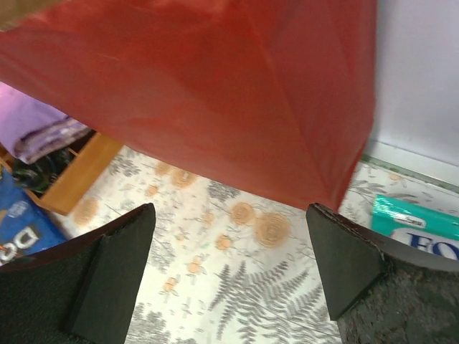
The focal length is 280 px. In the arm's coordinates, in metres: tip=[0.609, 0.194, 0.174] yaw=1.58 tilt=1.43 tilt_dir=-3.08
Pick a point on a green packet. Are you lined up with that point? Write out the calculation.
Green packet: pixel (427, 229)
Going straight down, the gripper lands at: (288, 274)
Gap right in the picture ~ 0.126 m
Gap up in the picture ~ 0.024 m
Picture right, in the arm's axes = (cos(yaw), sin(yaw)) = (cos(1.58), sin(1.58)) = (-0.009, 1.000)
Picture up, in the arm's axes = (-sin(yaw), cos(yaw)) = (-1.000, -0.009)
Move = gap right * picture right + gap up * picture up = 0.126 * (-0.009, 1.000) + 0.024 * (-1.000, -0.009) = (-0.025, 0.126) m
Goal = tip + move = (0.609, 0.194) + (-0.025, 0.126) = (0.584, 0.320) m
Length of the move = sqrt((-0.025)**2 + 0.126**2) = 0.128 m
Lined up (within 0.02 m)? 0.128 >= 0.02, so no
